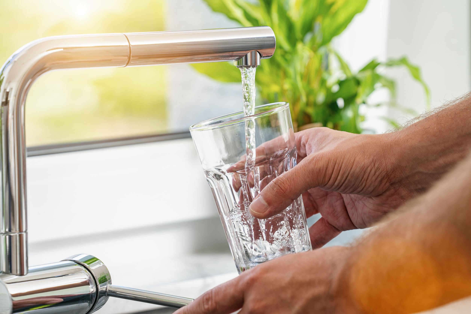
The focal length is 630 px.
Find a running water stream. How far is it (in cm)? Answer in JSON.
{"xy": [250, 124], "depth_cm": 48.2}
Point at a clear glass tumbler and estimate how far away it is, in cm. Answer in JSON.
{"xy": [252, 180], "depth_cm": 51.6}
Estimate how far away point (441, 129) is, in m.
0.578
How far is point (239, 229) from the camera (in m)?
0.512
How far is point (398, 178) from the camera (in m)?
0.588
